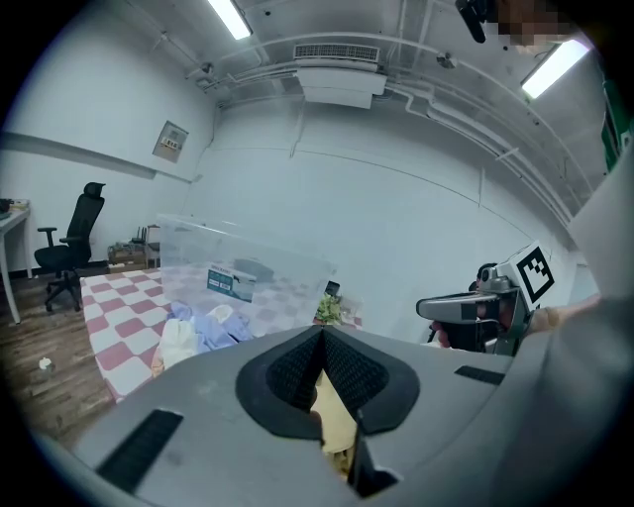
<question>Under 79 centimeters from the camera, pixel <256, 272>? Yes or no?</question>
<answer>yes</answer>
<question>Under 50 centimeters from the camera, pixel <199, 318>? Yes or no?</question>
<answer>yes</answer>
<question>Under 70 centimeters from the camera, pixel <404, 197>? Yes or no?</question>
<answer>no</answer>
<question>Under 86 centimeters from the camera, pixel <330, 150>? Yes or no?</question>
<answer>no</answer>
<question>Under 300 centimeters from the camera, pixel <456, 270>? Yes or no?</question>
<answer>yes</answer>
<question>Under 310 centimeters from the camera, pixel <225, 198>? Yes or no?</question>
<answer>yes</answer>
